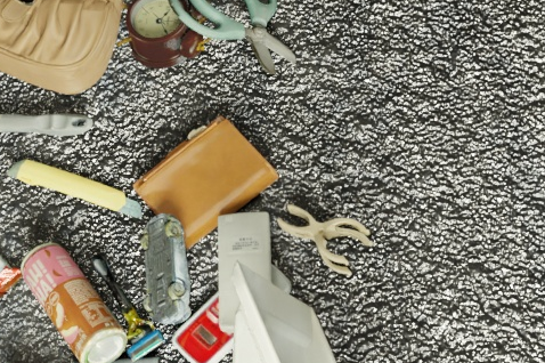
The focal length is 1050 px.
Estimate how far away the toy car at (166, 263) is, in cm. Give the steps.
Edges: (166, 213), (168, 325)
Physical size parallel to the image plane ≈ 12.0 cm
Apparent size = √((168 - 166)² + (325 - 213)²) = 112 px
Depth = focal length × physical size / apparent size = 1050 × 12.0 / 112 = 112.5 cm
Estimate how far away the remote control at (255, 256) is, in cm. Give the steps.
Edges: (230, 214), (233, 332)
Physical size parallel to the image plane ≈ 12.5 cm
Apparent size = √((233 - 230)² + (332 - 214)²) = 118 px
Depth = focal length × physical size / apparent size = 1050 × 12.5 / 118 = 111.2 cm
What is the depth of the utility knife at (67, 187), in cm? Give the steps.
Edges: (11, 165), (142, 209)
Physical size parallel to the image plane ≈ 16.0 cm
Apparent size = √((142 - 11)² + (209 - 165)²) = 138 px
Depth = focal length × physical size / apparent size = 1050 × 16.0 / 138 = 121.7 cm
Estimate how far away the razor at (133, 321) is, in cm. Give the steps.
Edges: (93, 258), (160, 346)
Physical size parallel to the image plane ≈ 12.0 cm
Apparent size = √((160 - 93)² + (346 - 258)²) = 111 px
Depth = focal length × physical size / apparent size = 1050 × 12.0 / 111 = 113.5 cm
